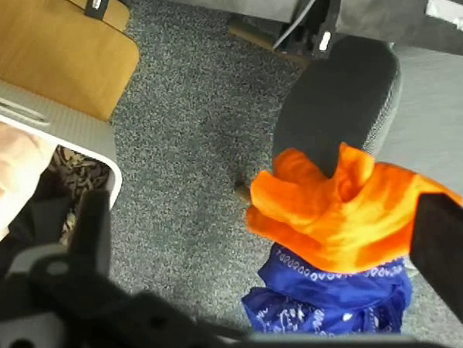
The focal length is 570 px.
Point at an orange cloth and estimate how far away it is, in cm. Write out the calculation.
Pixel: (338, 219)
Endpoints: (325, 270), (372, 157)
Size in the image = √((372 - 325)² + (270 - 157)²) = 122 px
Real size ≈ 14.0 cm
Distance from the camera = focal length × real size / size in the image = 570 × 14.0 / 122 = 65.4 cm
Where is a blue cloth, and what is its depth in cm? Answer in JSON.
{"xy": [311, 301], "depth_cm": 67.4}
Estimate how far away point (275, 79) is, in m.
1.415
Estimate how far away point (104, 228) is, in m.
0.140
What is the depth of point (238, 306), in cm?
157.1
